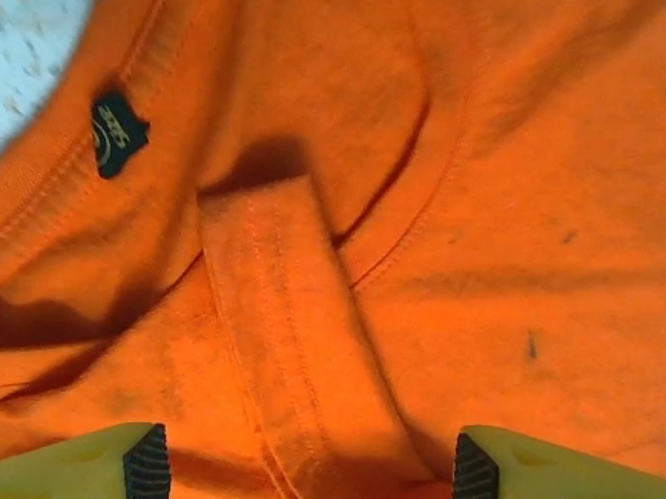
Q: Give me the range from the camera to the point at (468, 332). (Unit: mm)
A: I'd say 214 mm.
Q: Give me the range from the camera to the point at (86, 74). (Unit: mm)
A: I'd say 136 mm.
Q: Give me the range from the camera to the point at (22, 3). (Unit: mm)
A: I'd say 126 mm.
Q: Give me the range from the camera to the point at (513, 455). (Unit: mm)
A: I'd say 79 mm.
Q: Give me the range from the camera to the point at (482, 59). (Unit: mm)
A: I'd say 165 mm.
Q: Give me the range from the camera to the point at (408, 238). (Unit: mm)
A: I'd say 186 mm.
